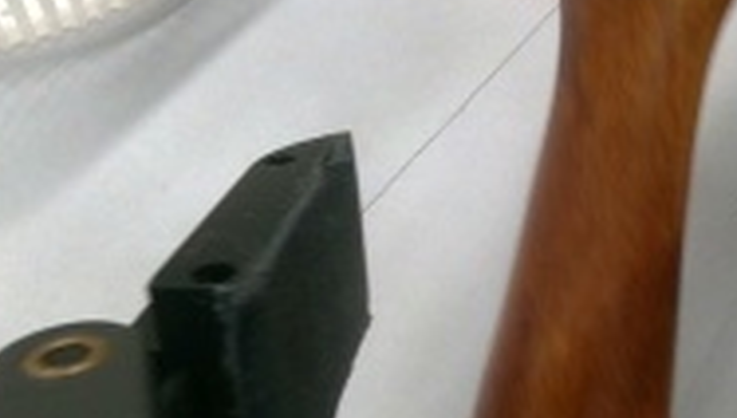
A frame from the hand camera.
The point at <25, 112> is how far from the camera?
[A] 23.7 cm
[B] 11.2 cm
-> A
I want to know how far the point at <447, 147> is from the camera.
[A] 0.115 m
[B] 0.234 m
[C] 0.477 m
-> B
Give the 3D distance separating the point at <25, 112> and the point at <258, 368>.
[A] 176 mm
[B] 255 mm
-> A
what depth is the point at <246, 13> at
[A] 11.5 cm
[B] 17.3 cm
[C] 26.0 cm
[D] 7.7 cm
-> C
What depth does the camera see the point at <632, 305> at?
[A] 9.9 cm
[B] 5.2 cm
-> A
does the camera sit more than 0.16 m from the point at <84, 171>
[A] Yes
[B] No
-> A
